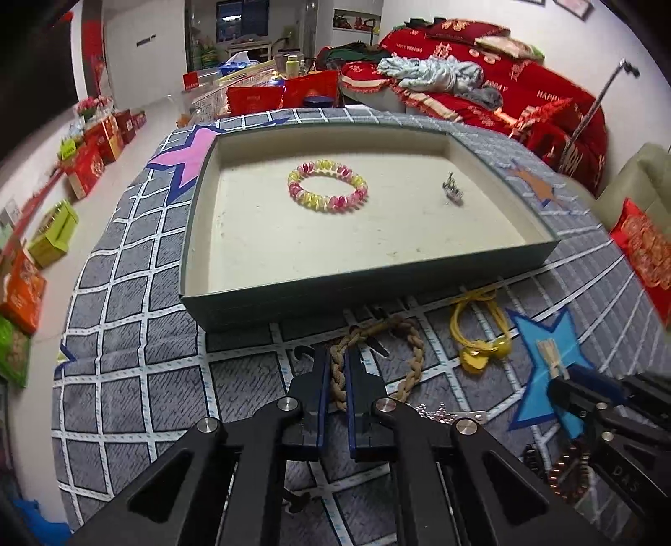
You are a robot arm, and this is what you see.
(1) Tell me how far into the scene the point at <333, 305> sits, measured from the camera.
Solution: Roughly 142 mm.
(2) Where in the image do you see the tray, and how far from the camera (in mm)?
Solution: <336, 303>, 139 mm
